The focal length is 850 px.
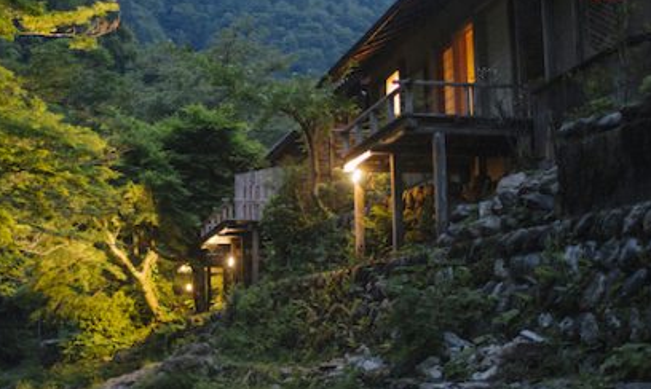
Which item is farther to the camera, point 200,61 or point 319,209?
point 200,61

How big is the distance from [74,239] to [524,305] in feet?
51.4

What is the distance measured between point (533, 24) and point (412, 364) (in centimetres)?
843

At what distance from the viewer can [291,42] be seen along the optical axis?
7128 cm

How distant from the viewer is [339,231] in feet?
66.3

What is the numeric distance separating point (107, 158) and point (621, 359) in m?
15.7

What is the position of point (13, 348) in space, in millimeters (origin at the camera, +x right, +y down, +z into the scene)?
(-15387, 7629, 40950)

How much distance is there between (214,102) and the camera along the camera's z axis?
5162cm

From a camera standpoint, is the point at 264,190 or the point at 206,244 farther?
the point at 206,244

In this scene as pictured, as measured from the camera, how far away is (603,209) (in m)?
9.45

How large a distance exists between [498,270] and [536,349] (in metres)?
2.17

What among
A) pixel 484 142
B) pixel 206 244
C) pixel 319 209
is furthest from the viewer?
pixel 206 244

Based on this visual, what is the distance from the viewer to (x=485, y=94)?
1767 centimetres

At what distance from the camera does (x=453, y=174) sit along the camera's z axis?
59.5 feet

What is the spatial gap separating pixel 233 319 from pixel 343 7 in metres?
62.1

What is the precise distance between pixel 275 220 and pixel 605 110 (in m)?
11.8

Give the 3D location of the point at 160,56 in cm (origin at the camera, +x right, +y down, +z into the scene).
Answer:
(-1122, -939, 5682)

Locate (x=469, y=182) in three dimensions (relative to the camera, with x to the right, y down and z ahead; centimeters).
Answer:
(288, -25, 1745)

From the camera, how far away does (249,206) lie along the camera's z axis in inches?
1016

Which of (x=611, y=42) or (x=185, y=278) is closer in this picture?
(x=611, y=42)

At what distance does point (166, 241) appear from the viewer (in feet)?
101

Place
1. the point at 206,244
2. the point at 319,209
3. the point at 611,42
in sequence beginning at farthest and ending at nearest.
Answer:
the point at 206,244 → the point at 319,209 → the point at 611,42

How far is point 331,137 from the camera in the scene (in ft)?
72.3
